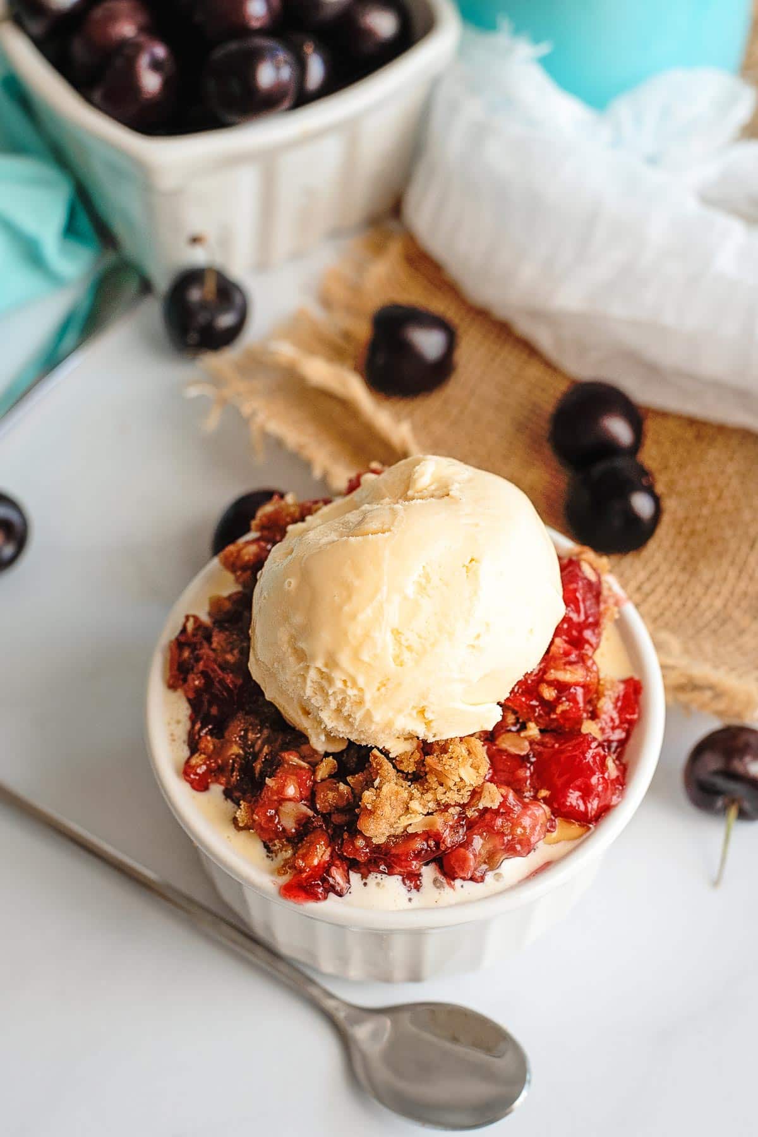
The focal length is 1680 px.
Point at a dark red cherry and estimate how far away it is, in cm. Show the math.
Position in the image: (139, 84)
Endpoints: (129, 125), (151, 35)
Size in pixels = √((151 − 129)² + (125 − 35)²) = 93 px
Physical size ≈ 2.1 cm
Depth = focal length × physical size / size in pixels = 1680 × 2.1 / 93 = 37.9 cm
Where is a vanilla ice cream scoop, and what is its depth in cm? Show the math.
Position in the image: (405, 607)
Endpoints: (268, 698), (539, 518)
Size in pixels = √((539 − 268)² + (698 − 518)²) = 325 px
Physical size ≈ 5.6 cm
Depth = focal length × physical size / size in pixels = 1680 × 5.6 / 325 = 28.9 cm
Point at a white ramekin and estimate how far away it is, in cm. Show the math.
Position in the image: (415, 926)
Endpoints: (192, 839), (601, 858)
Size in pixels = √((601 − 192)² + (858 − 839)²) = 409 px
Physical size ≈ 7.4 cm
Depth = focal length × physical size / size in pixels = 1680 × 7.4 / 409 = 30.4 cm
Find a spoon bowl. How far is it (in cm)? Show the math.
Position in the image: (436, 1064)
Endpoints: (343, 1034), (527, 1089)
Size in pixels = √((527 − 343)² + (1089 − 1034)²) = 192 px
Physical size ≈ 3.5 cm
Depth = focal length × physical size / size in pixels = 1680 × 3.5 / 192 = 30.6 cm
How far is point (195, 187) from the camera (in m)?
0.399
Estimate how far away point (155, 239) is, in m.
0.412
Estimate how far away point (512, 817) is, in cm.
28.8
